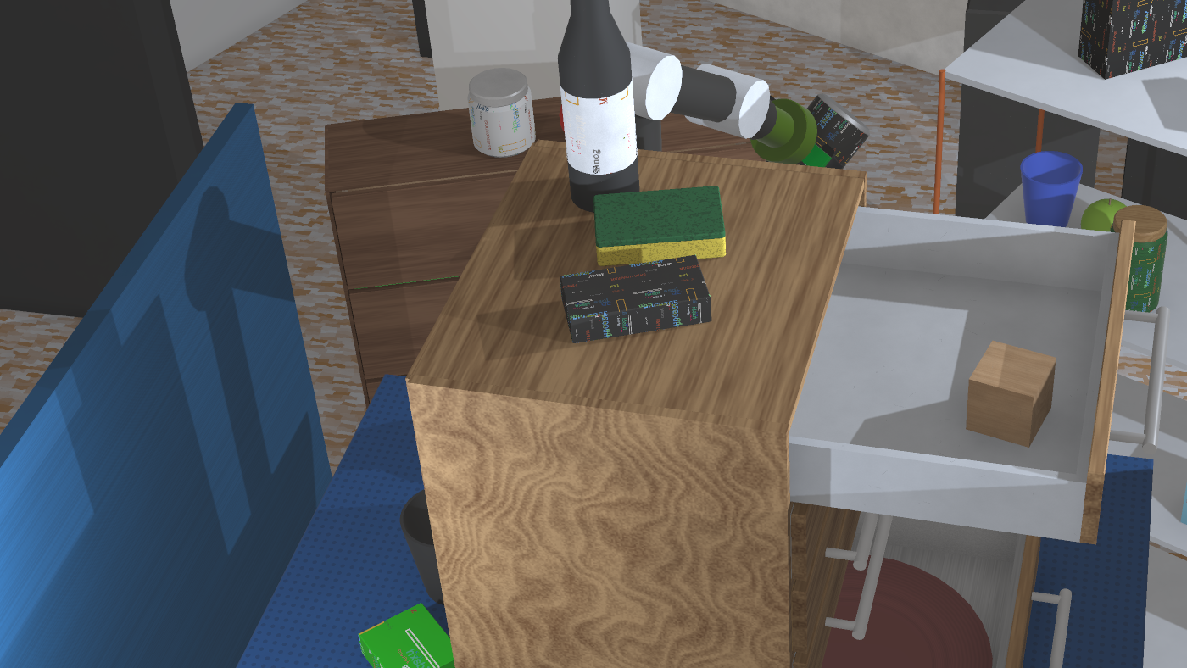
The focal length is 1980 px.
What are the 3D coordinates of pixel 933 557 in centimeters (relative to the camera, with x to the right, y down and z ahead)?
(33.3, 21.8, 193.3)

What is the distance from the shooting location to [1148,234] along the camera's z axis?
2.543 meters

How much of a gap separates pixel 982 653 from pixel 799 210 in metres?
0.460

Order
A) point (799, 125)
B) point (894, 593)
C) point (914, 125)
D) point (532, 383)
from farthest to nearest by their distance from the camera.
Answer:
point (914, 125)
point (799, 125)
point (894, 593)
point (532, 383)

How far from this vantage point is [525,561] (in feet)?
5.339

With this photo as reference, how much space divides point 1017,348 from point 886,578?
16.13 inches

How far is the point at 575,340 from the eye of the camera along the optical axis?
1555 millimetres

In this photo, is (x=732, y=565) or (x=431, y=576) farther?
(x=431, y=576)

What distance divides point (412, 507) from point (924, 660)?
51.2 centimetres

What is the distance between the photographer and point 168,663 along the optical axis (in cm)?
198.6

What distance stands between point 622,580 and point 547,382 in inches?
7.61

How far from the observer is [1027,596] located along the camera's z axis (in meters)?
1.790

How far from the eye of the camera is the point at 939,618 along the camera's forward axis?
185.6cm

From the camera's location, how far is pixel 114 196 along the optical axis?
3.637 m

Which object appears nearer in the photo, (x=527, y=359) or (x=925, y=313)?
(x=527, y=359)

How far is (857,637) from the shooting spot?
1704 millimetres

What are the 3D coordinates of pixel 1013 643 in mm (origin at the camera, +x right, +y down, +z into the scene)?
(371, 274, 1747)

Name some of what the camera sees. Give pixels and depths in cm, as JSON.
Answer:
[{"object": "sponge", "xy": [659, 225], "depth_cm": 162.8}]
